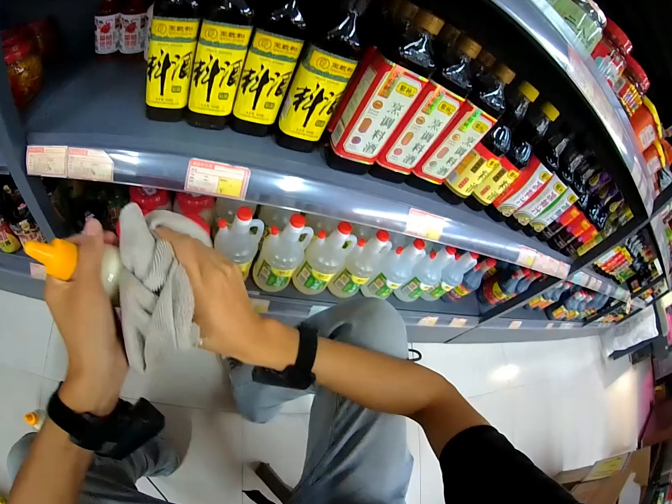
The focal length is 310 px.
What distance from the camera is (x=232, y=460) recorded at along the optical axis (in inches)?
25.58

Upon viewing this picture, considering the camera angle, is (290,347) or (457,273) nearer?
(290,347)

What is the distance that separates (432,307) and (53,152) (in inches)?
37.77

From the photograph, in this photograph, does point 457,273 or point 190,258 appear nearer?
point 190,258

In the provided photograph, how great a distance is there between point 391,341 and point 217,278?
0.256 meters

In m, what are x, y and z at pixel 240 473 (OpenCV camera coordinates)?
(-0.234, 0.593, 0.637)

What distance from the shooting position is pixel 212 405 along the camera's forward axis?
689 millimetres

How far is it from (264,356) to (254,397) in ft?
1.239

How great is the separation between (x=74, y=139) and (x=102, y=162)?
64 millimetres

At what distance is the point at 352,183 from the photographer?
1.356ft

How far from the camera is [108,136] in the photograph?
289 mm

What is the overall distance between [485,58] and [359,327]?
1.396 feet

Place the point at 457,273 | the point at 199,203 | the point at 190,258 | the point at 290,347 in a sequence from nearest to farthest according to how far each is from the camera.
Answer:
the point at 190,258 → the point at 290,347 → the point at 199,203 → the point at 457,273

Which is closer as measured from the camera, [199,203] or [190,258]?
[190,258]

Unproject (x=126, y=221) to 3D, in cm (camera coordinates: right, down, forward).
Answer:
(-17.7, -2.9, 21.7)

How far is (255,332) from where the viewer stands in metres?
0.294

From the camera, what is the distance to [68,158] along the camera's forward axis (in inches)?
10.21

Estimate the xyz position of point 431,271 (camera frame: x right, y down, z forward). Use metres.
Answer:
(0.246, 0.047, 0.766)

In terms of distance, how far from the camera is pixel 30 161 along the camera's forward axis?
0.778 ft

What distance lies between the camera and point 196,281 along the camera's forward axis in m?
0.247

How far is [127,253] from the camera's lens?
8.25 inches

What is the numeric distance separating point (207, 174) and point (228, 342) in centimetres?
19.5

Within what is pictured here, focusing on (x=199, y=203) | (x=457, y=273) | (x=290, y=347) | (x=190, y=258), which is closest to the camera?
(x=190, y=258)
